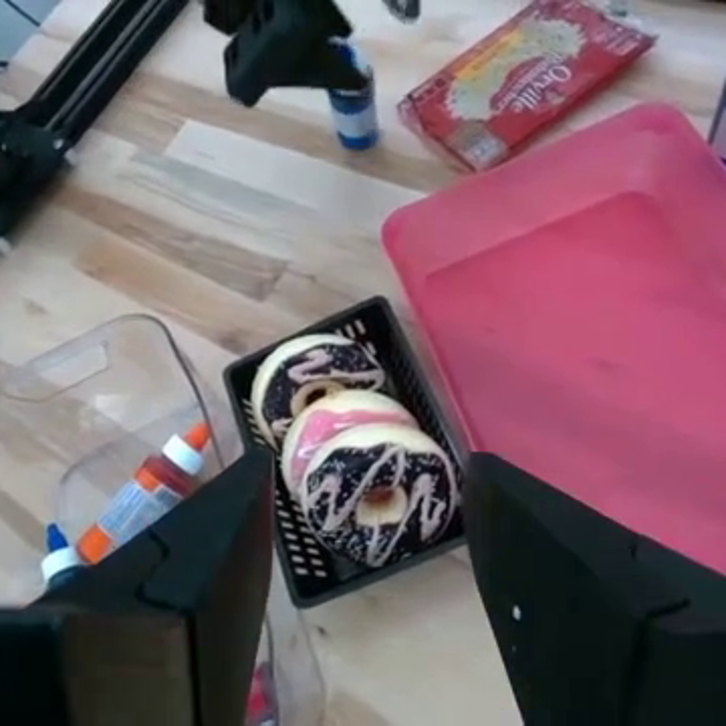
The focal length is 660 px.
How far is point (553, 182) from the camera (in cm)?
42.1
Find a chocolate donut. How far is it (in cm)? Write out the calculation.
Pixel: (382, 487)
Opposite edges: (311, 525), (449, 457)
Size in the image = sqrt((449 - 311)**2 + (525 - 457)**2) = 154 px
True size ~ 8.0 cm
Distance from the camera = focal length * true size / size in the image = 660 * 8.0 / 154 = 34.3 cm
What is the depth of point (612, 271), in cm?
41.8
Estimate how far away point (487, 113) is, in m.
0.482
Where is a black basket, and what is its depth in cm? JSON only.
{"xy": [323, 575], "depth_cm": 36.5}
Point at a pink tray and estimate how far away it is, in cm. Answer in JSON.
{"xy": [664, 372], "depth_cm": 38.3}
